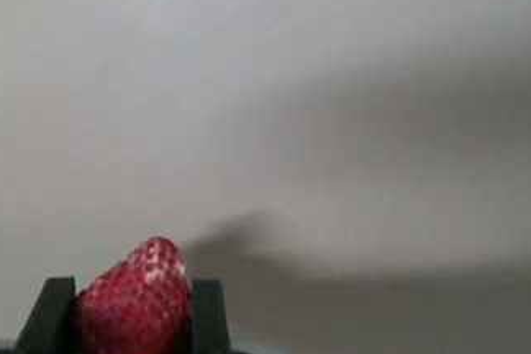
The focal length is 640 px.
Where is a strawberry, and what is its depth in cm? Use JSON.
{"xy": [131, 320], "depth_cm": 13.8}
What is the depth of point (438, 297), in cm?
16.9
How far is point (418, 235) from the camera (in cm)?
16.9
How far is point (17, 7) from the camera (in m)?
0.204
